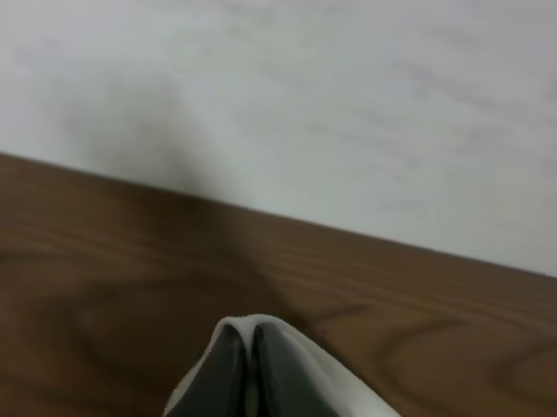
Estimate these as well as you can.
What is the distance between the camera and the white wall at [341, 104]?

approx. 21.8 centimetres

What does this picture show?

A blurry close-up shows dark gripper fingers and a piece of white material in front of a brown wood-grain surface, with a pale, mottled surface beyond it.

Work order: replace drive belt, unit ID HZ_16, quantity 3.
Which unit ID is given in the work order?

HZ_16

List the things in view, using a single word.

Wood

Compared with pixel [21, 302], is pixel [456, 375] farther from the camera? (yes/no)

yes

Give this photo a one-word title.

Woodgrain

